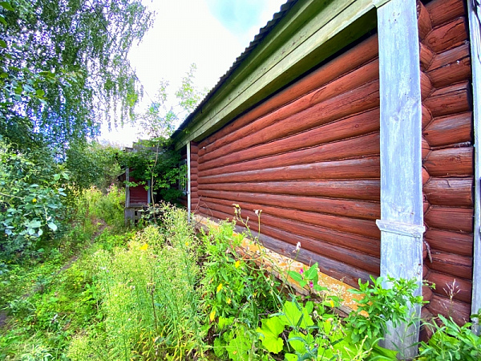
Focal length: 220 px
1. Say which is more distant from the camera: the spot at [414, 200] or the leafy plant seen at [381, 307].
The spot at [414, 200]
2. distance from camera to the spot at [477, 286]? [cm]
Roughly 162 cm
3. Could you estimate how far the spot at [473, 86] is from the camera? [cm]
Roughly 164 cm
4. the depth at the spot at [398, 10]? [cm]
Roughly 183 cm
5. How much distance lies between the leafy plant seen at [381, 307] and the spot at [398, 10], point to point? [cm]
Roughly 230 cm
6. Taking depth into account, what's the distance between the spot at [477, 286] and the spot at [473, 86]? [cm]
Roughly 146 cm
